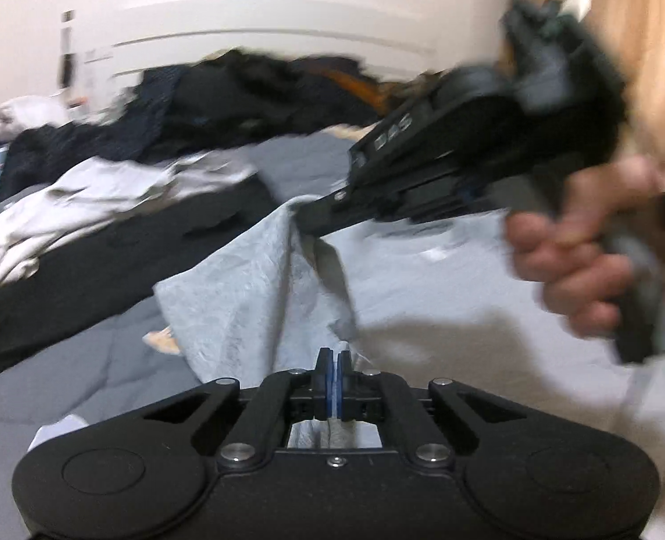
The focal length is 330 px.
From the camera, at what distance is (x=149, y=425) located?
2.40 inches

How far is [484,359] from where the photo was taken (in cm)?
26.1

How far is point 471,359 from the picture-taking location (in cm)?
26.1

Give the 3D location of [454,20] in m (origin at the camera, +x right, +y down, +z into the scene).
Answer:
(0.747, -1.548, 1.524)

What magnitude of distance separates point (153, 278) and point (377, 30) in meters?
1.805

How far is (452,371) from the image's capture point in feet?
0.817

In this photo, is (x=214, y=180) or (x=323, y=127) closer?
(x=214, y=180)

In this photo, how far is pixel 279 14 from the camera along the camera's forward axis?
1.290 meters

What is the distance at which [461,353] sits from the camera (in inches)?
10.43

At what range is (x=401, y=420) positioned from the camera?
7.1 centimetres

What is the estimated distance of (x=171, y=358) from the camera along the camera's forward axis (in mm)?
232

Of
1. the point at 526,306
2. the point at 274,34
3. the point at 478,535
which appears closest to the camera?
the point at 478,535

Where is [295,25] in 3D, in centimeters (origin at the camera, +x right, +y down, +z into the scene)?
(-19.0, -123.7, 134.4)

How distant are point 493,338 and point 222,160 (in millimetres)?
420

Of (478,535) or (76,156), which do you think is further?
(76,156)

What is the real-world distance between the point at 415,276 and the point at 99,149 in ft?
1.803

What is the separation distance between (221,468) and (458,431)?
5.5 centimetres

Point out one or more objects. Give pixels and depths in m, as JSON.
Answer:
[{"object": "grey T-shirt", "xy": [438, 339], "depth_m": 0.278}]
